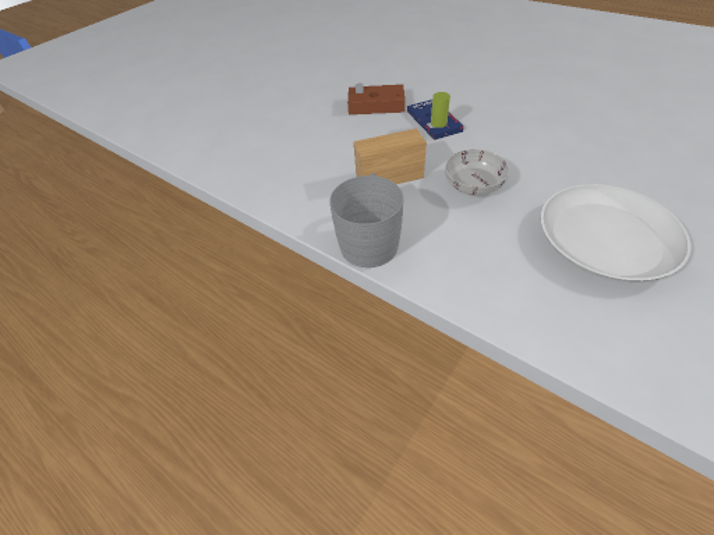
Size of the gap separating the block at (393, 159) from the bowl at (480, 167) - 27 millimetres
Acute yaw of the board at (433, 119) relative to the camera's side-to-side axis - 69°
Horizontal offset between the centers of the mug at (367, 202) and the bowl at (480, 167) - 177 millimetres
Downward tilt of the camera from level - 50°
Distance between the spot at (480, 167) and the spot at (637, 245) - 211 millimetres
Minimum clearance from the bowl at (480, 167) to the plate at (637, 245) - 56 millimetres
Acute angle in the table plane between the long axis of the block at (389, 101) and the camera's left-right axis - 1°
